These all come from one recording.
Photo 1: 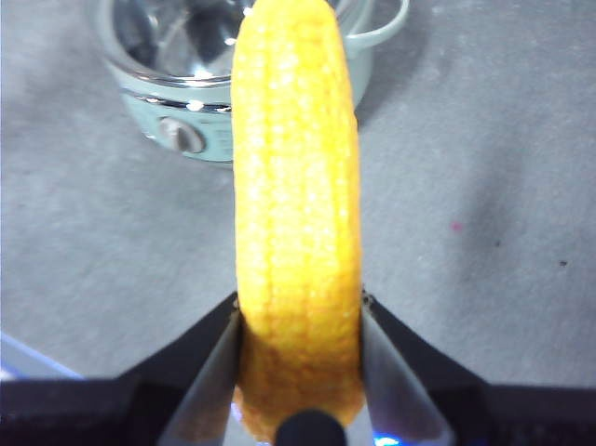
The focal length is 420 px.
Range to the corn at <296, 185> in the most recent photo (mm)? 105
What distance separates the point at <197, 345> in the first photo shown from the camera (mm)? 94
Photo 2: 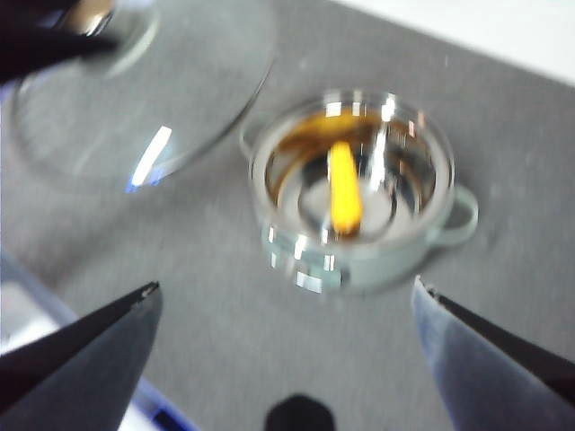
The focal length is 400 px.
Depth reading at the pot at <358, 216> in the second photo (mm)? 527
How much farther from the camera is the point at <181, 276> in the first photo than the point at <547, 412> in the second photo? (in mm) 317
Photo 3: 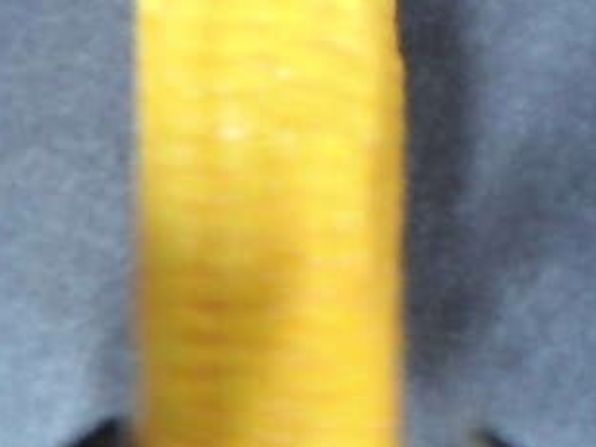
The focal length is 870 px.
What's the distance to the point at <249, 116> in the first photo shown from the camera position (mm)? 107
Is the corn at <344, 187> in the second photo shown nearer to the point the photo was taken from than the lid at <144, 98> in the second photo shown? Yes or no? Yes
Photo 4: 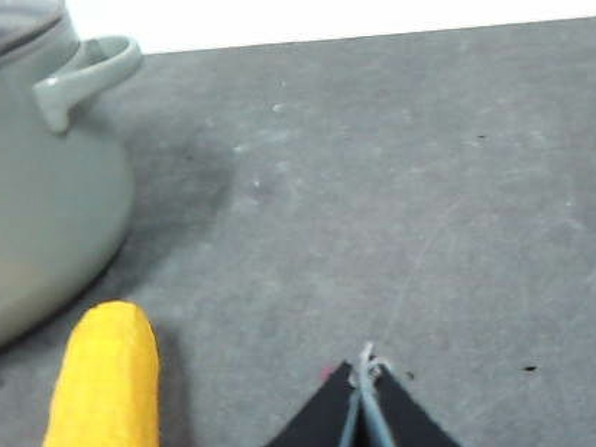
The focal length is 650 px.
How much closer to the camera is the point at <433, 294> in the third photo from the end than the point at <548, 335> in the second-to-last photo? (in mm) 20
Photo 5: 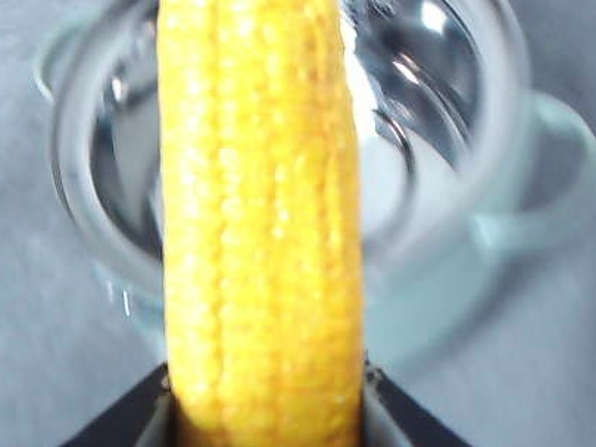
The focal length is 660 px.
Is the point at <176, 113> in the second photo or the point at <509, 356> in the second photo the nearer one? point at <509, 356> in the second photo
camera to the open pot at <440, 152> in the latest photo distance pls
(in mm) 413
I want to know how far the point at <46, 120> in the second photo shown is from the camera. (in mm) 747
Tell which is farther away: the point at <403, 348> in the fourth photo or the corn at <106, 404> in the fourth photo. point at <403, 348> in the fourth photo
